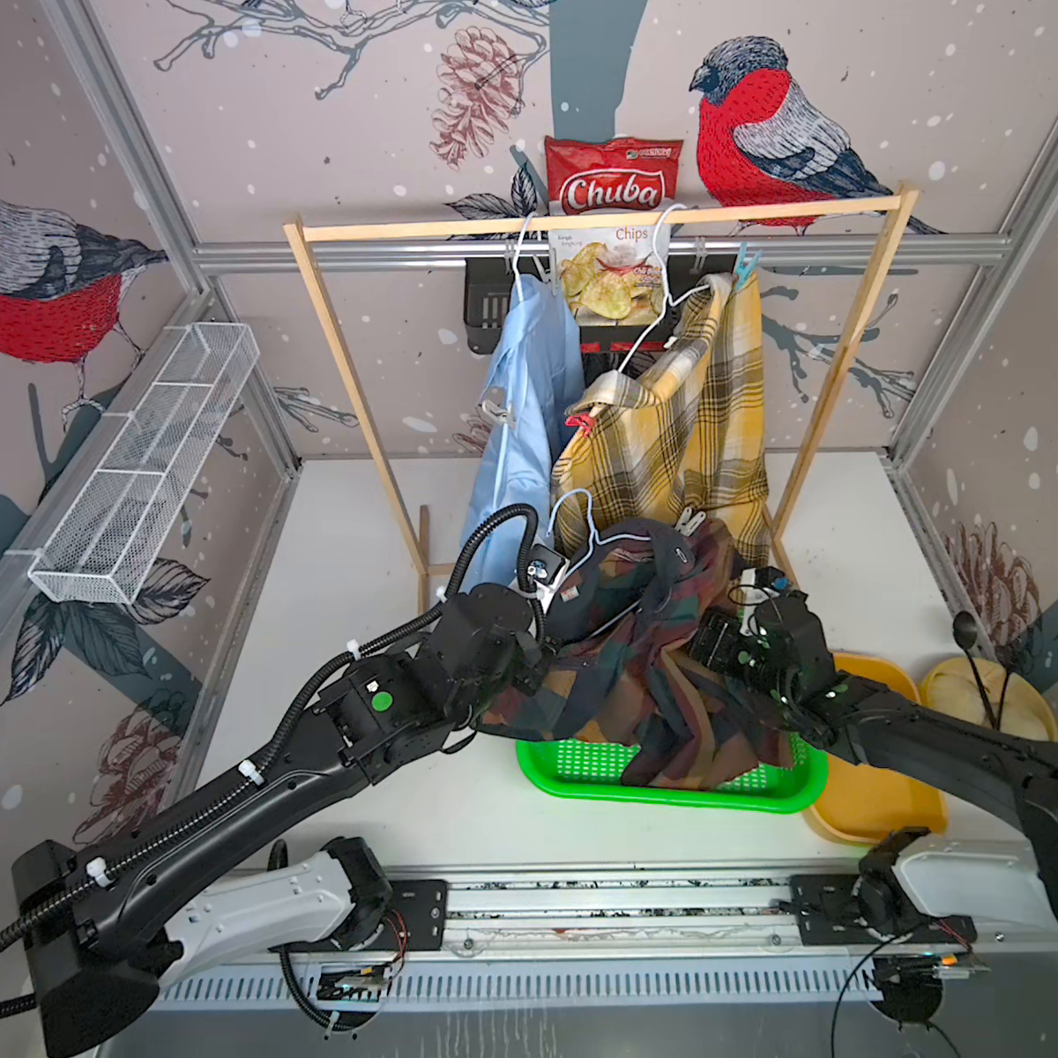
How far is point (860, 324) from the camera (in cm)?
74.0
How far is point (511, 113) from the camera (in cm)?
84.0
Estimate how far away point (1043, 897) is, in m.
0.462
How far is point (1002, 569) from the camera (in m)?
1.008
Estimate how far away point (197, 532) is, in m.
0.990
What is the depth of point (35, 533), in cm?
65.6
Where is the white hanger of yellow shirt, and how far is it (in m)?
(697, 290), 0.731 m
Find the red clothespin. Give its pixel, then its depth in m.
(587, 422), 0.695 m
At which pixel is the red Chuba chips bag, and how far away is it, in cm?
(608, 277), 87.6 cm
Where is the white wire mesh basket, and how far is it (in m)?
(113, 535), 0.721 m
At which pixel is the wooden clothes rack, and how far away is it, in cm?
(905, 205), 63.3 cm
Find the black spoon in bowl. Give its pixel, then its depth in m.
(965, 624), 0.903 m
